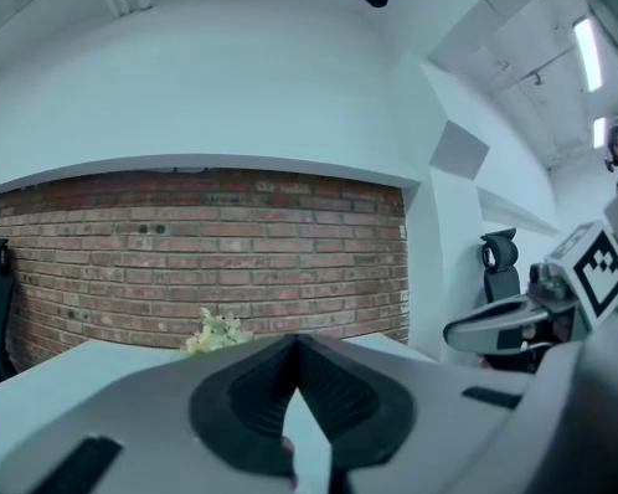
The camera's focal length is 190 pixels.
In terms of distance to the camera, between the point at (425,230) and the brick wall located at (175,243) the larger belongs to the point at (425,230).
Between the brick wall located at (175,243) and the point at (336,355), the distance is 28 in.
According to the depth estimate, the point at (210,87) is 21 in from the camera.
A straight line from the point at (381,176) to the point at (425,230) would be 12 in long.
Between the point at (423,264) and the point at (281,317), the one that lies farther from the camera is the point at (423,264).
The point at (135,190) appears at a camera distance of 21 in.
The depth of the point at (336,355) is 3 in.
